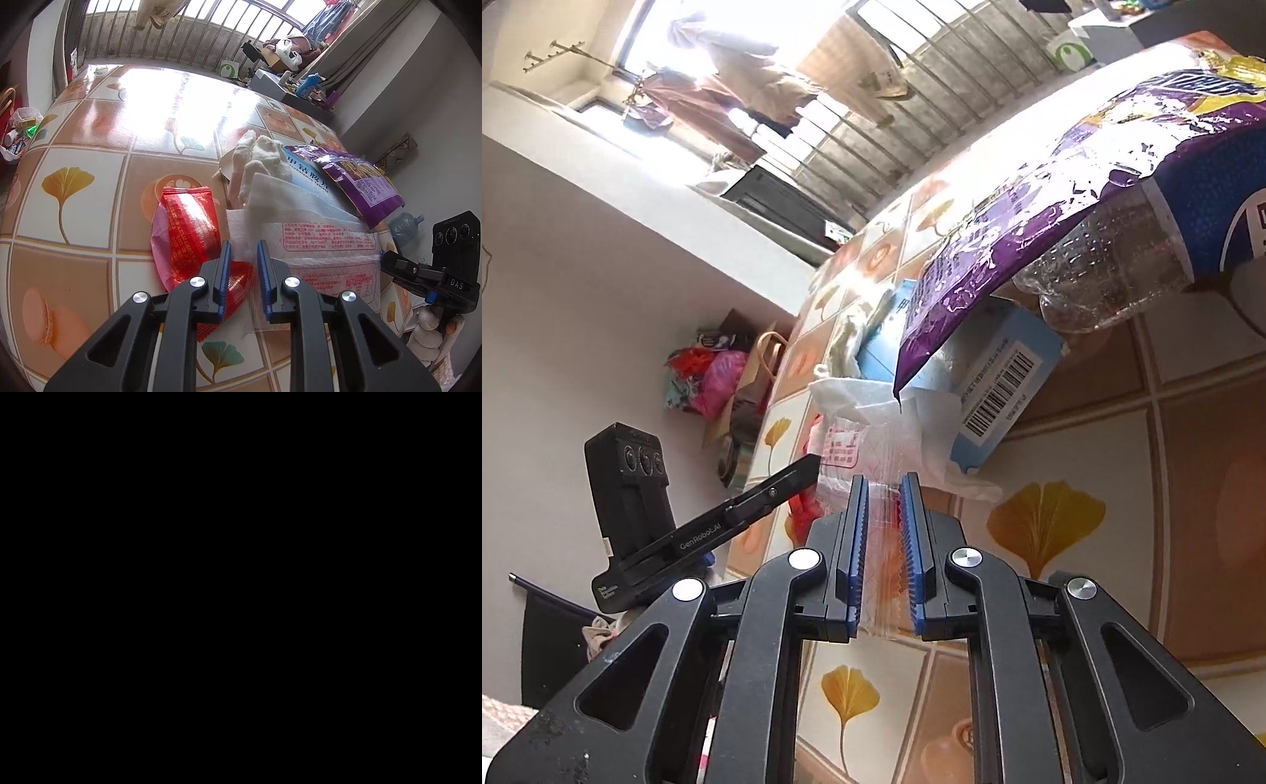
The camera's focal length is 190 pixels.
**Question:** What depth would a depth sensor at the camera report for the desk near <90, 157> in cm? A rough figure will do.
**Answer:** The z-distance from the camera to the desk near <90, 157> is 12 cm.

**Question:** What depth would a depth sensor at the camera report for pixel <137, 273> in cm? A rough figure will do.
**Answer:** The z-distance from the camera to pixel <137, 273> is 9 cm.

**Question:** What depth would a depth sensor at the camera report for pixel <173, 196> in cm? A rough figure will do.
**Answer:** The z-distance from the camera to pixel <173, 196> is 12 cm.

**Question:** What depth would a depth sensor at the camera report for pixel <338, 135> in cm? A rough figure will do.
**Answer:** The z-distance from the camera to pixel <338, 135> is 117 cm.

